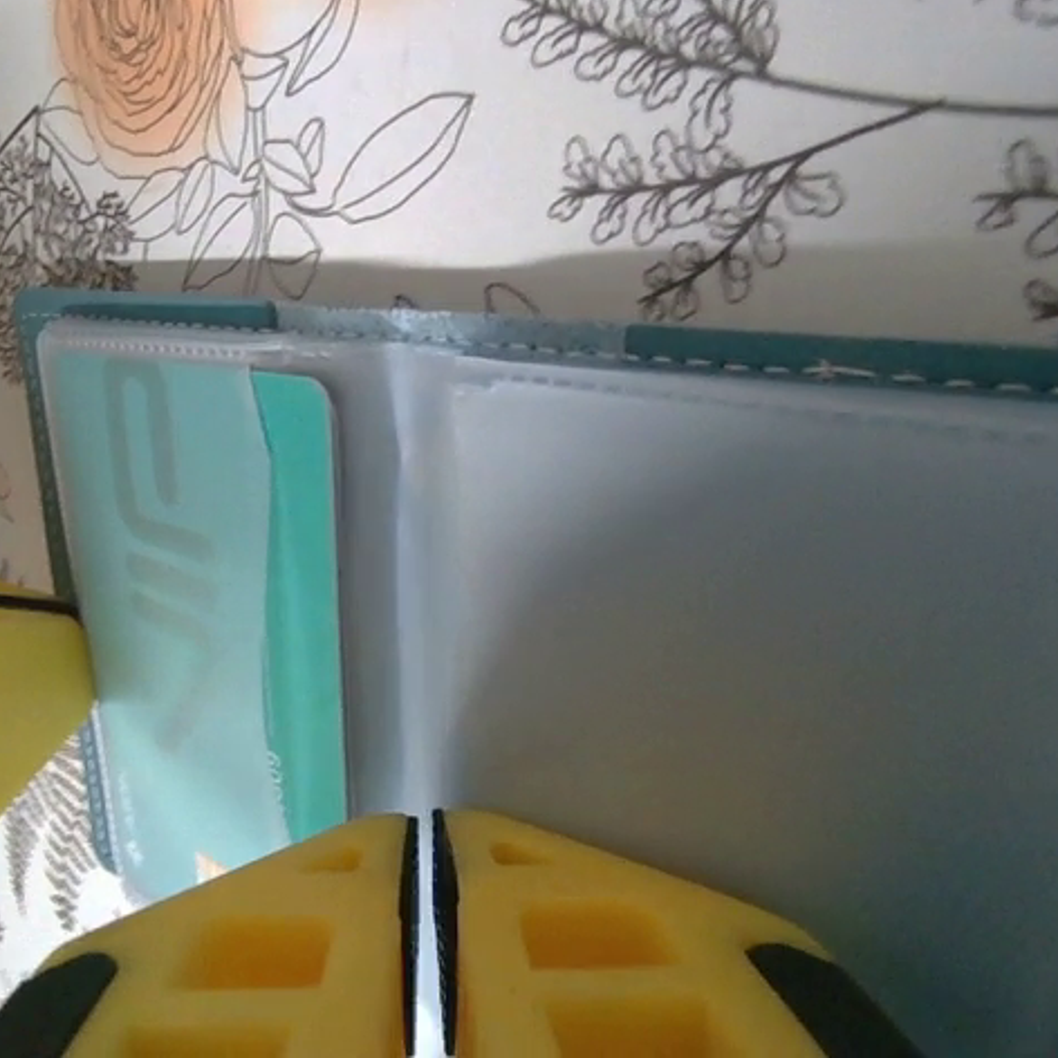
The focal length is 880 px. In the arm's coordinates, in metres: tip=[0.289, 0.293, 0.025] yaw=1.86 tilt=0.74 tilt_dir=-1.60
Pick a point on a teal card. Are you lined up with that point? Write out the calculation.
Teal card: pixel (193, 465)
Spot straight below the gripper: (493, 806)
Error right in the image ≈ -0.032 m
Error up in the image ≈ 0.040 m
Image right, in the arm's axes = (cos(yaw), sin(yaw)) = (cos(1.86), sin(1.86)) = (-0.285, 0.958)
Image up, in the arm's axes = (-sin(yaw), cos(yaw)) = (-0.958, -0.285)
Move = error right × image right + error up × image up = -0.032 × (-0.285, 0.958) + 0.040 × (-0.958, -0.285) = (-0.029, -0.042) m
New position = tip + move = (0.289, 0.293) + (-0.029, -0.042) = (0.260, 0.251) m
Distance to move = √((-0.029)² + (-0.042)²) = 0.051 m
Lined up (within 0.02 m)? 0.051 ≥ 0.02, so no
